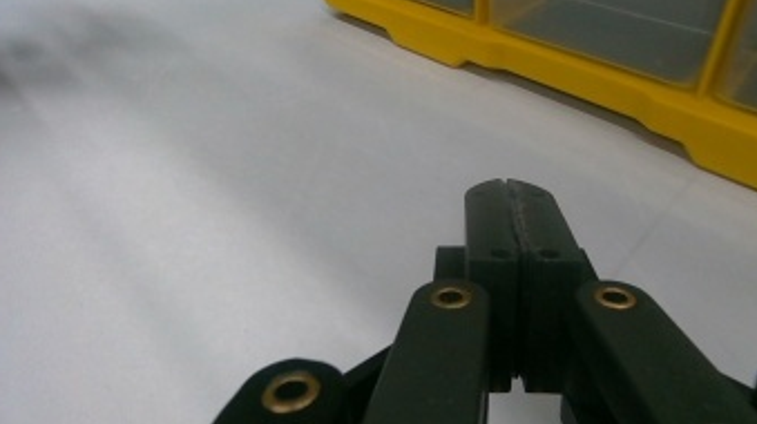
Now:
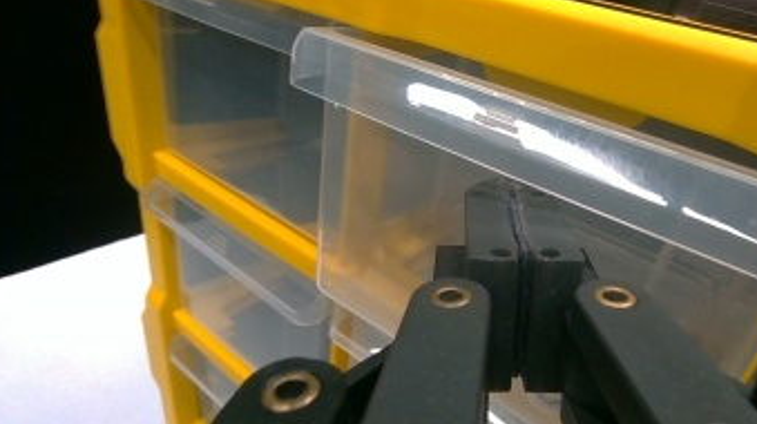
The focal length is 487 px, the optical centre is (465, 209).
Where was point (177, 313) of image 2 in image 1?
out of view
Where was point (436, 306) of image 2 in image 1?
on the gripper
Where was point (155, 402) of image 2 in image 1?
out of view
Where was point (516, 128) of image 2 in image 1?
out of view
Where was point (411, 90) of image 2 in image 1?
out of view
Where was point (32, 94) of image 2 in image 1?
out of view
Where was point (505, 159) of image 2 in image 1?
out of view
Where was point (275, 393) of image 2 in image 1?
on the gripper
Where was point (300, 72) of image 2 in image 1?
out of view
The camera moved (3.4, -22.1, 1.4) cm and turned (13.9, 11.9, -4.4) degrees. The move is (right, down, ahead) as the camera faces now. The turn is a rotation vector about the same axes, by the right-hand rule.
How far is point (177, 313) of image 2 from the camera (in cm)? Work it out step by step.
Match in image 1: out of view, so can't triangulate
Depth ≈ 26.4 cm
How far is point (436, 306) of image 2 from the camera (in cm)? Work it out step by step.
Match in image 1: it moves with the camera, so can't triangulate
Depth ≈ 7.2 cm
